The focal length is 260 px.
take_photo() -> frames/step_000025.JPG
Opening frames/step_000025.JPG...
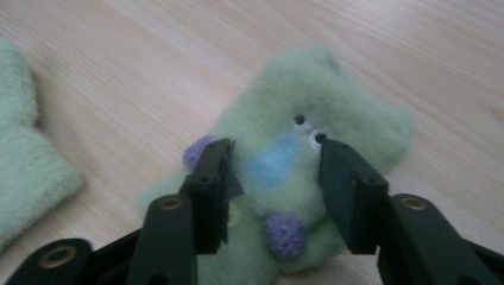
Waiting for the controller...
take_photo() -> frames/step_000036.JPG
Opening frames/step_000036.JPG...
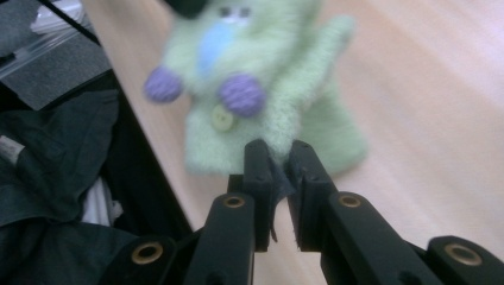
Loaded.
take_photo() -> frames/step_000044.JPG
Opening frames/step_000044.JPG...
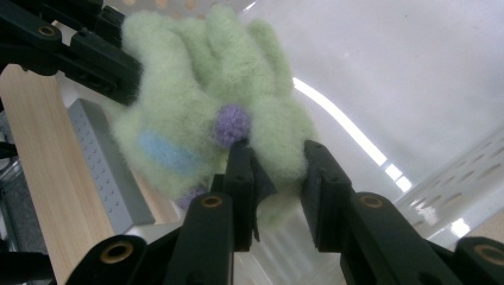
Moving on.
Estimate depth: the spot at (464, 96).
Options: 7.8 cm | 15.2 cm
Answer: 15.2 cm
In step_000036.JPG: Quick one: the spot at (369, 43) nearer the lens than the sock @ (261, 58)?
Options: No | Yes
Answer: No
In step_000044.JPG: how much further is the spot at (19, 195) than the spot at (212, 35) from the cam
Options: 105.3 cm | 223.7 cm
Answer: 105.3 cm
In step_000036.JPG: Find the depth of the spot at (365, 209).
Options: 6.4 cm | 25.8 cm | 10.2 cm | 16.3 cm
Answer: 6.4 cm
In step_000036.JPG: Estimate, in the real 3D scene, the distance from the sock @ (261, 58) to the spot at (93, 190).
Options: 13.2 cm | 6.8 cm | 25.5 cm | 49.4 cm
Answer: 25.5 cm
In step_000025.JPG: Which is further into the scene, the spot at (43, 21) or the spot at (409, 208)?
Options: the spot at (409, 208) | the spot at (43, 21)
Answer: the spot at (43, 21)
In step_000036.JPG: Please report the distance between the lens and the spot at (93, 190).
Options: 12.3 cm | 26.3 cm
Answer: 26.3 cm
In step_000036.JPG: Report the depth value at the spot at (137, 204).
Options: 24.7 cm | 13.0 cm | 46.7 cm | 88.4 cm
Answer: 24.7 cm
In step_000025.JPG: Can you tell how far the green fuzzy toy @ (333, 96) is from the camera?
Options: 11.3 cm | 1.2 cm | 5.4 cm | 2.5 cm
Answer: 11.3 cm
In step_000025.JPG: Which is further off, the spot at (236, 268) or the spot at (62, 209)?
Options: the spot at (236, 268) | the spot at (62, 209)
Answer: the spot at (62, 209)
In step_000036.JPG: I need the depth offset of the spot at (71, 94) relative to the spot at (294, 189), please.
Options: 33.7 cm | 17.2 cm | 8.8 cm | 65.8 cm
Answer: 33.7 cm
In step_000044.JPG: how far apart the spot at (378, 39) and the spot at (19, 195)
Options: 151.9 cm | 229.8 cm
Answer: 151.9 cm
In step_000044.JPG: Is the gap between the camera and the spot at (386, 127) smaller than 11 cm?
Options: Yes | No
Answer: No
